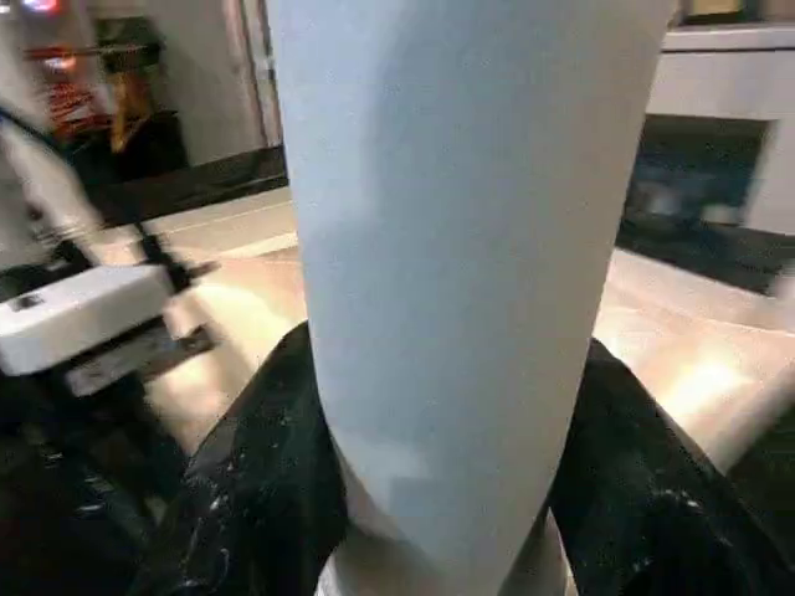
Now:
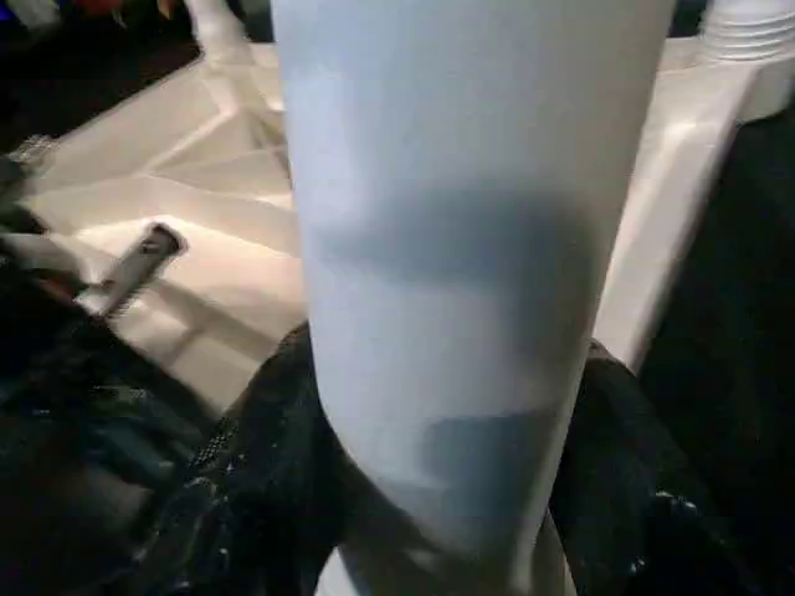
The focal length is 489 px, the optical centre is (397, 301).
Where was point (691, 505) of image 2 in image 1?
on the gripper
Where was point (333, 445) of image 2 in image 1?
on the gripper
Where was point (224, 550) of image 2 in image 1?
on the gripper
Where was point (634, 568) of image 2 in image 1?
on the gripper
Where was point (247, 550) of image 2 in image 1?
on the gripper
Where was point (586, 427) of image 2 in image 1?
on the gripper
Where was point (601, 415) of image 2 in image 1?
on the gripper
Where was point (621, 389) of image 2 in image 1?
on the gripper
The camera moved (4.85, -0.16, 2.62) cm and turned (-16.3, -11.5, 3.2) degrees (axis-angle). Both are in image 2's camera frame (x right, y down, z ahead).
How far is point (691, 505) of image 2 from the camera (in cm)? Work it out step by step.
Same point in image 1: it moves with the camera, so can't triangulate
Depth by eye ≈ 5.3 cm
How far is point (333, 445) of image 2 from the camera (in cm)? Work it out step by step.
Same point in image 1: it moves with the camera, so can't triangulate
Depth by eye ≈ 7.0 cm
